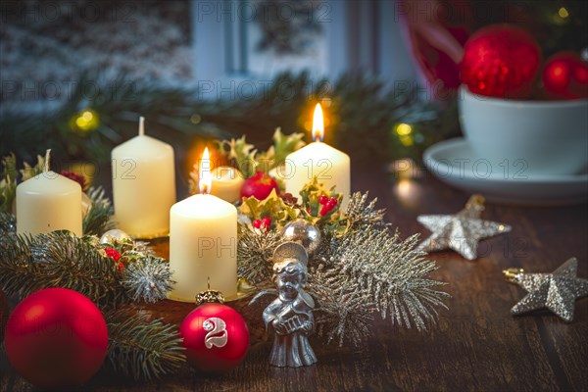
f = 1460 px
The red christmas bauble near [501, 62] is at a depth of 125.3 cm.
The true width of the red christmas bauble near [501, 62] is 7.0 cm.
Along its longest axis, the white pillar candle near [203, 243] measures 9.6 cm.
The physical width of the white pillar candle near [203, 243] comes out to 4.2 cm.
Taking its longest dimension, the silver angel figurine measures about 7.6 cm.
